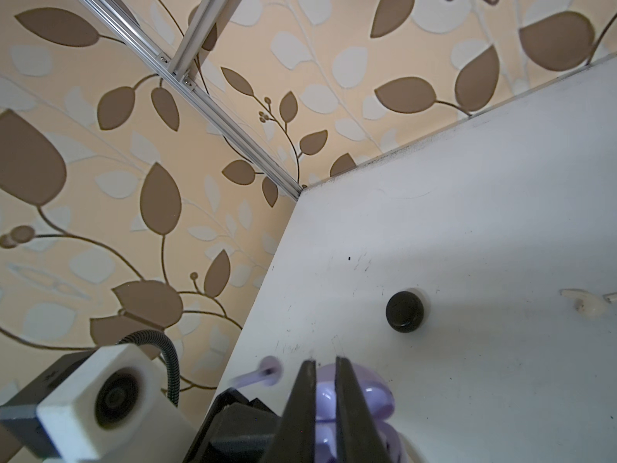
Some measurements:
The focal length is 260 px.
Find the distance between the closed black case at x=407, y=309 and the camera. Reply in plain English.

That's 32.3 centimeters.

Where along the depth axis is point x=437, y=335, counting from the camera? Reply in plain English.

Somewhere near 29.9 centimeters.

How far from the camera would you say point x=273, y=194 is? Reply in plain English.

Maybe 81.4 centimeters.

